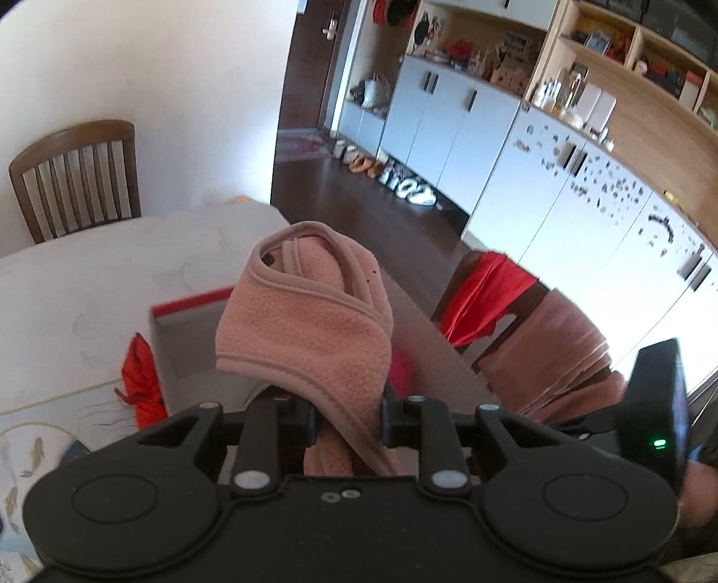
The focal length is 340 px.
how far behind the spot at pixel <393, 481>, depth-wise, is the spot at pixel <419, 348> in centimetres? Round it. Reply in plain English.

From the viewpoint, the spot at pixel <419, 348> is farther than the spot at pixel <393, 481> by approximately 23 centimetres.

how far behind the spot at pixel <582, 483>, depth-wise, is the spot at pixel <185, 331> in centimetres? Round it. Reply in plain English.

From the viewpoint, the spot at pixel <185, 331> is farther than the spot at pixel <582, 483> by approximately 20 centimetres.

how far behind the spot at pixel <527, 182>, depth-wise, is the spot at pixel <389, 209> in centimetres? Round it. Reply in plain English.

From the viewpoint, the spot at pixel <389, 209> is farther than the spot at pixel <527, 182> by approximately 58 centimetres.

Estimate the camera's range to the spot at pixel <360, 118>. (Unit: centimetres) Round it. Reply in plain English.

Looking through the camera, the spot at pixel <360, 118> is about 244 centimetres away.

